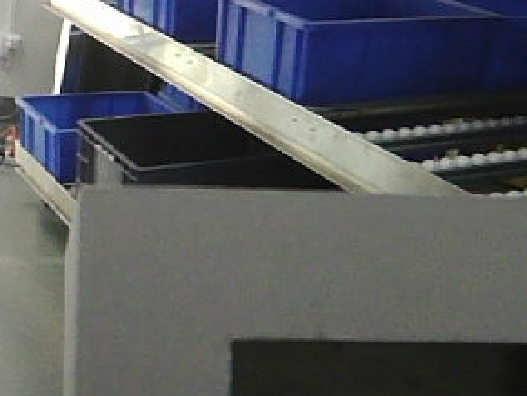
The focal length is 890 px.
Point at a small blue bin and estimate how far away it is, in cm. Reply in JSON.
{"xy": [324, 44], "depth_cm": 160.8}
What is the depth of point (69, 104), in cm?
279.0
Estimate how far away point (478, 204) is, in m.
0.116
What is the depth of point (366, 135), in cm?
159.7
